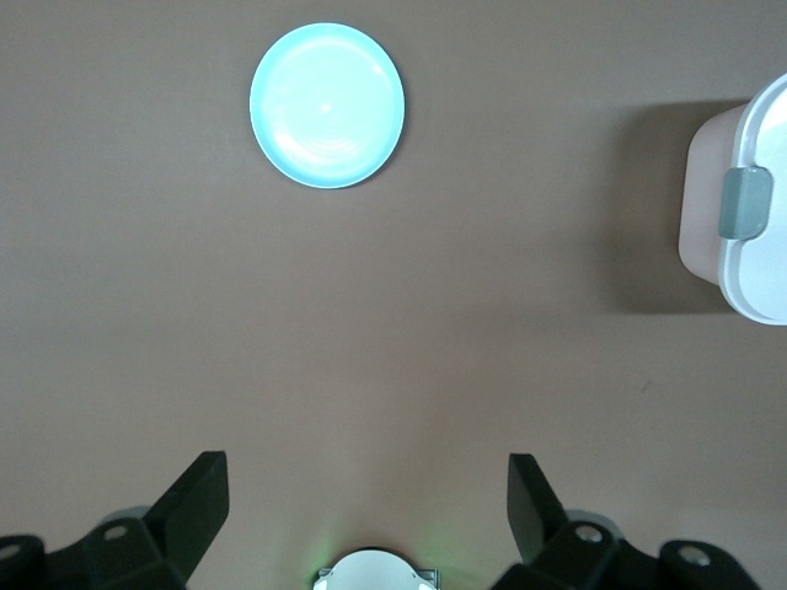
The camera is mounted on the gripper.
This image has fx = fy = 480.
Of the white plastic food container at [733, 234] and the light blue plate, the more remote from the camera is the light blue plate.
